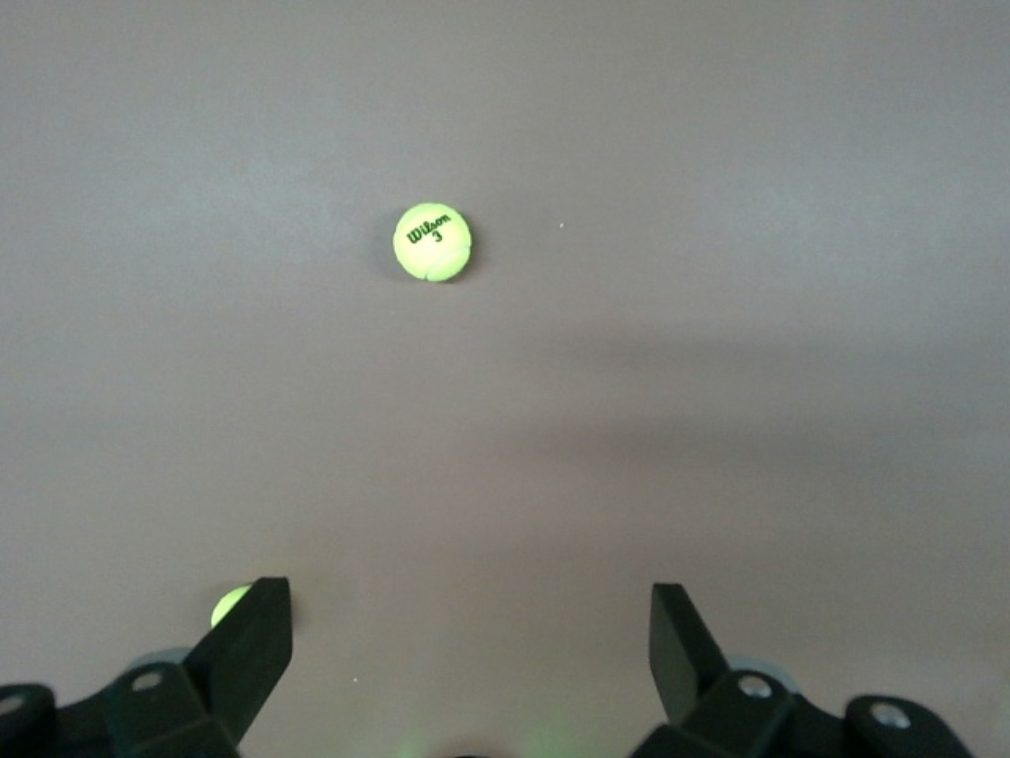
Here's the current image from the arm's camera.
the tennis ball near x=433, y=240 broader than 1.8 in
True or false?
True.
